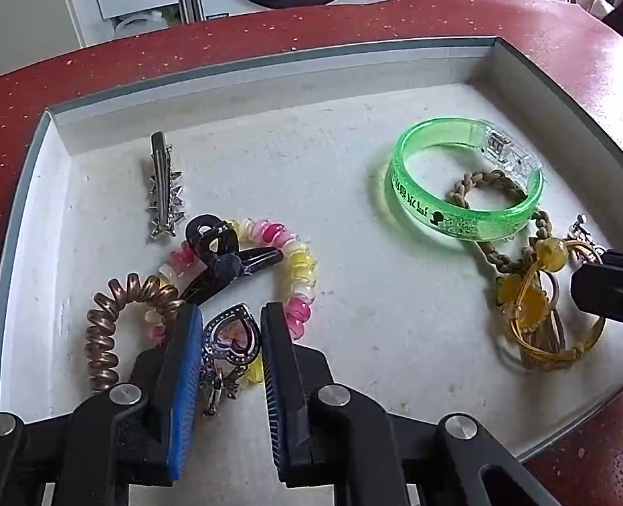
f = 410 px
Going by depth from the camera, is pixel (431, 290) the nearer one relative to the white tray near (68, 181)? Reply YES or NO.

YES

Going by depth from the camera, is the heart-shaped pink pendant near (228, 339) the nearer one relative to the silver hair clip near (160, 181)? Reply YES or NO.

YES

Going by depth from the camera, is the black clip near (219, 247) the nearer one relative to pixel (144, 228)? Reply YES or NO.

YES

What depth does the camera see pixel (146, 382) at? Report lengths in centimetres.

8.6 cm

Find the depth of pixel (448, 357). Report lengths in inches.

5.8 in

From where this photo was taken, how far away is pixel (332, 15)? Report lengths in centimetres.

32.0 cm

